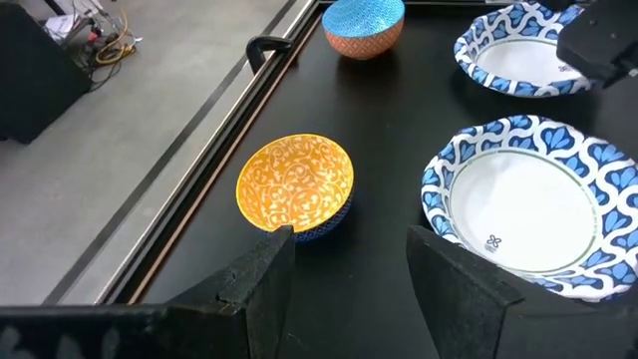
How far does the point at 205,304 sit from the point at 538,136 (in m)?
0.363

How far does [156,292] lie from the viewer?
0.349 m

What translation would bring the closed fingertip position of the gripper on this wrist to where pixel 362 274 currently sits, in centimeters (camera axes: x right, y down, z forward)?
(2.9, 7.0, 20.4)

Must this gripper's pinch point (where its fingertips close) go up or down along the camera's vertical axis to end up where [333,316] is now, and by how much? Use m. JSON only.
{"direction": "down", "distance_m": 0.104}

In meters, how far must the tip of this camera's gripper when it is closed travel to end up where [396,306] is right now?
0.212

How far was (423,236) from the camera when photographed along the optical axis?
0.094 m

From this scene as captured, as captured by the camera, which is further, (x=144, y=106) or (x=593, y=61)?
(x=144, y=106)

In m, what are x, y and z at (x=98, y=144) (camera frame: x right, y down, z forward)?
(-1.334, -0.233, 1.910)

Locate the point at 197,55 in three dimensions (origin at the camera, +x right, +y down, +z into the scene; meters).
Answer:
(-0.863, -0.889, 2.235)

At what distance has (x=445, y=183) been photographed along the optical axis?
0.317 meters

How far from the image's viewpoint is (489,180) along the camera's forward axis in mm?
336

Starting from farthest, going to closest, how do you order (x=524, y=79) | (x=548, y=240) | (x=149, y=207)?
1. (x=149, y=207)
2. (x=524, y=79)
3. (x=548, y=240)

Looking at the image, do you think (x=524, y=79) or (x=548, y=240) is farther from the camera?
(x=524, y=79)

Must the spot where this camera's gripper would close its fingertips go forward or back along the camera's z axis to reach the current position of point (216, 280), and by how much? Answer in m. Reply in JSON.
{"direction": "back", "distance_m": 0.043}

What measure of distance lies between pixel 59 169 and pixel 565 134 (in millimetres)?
2345

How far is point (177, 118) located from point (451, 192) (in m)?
1.890

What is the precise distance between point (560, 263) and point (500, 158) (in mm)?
116

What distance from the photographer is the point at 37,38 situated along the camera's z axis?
192.0 centimetres

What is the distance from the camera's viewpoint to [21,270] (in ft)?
4.906

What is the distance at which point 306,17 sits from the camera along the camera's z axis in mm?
572

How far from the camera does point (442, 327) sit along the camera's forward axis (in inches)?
3.20

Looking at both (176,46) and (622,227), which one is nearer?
(622,227)

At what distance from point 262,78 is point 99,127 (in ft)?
6.550

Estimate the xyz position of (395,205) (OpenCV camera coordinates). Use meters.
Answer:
(0.079, 0.024, 0.347)

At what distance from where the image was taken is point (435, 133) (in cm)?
39.0

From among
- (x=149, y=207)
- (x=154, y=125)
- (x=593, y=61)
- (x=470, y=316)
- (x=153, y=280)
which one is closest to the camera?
(x=470, y=316)

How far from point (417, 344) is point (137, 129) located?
81.69 inches
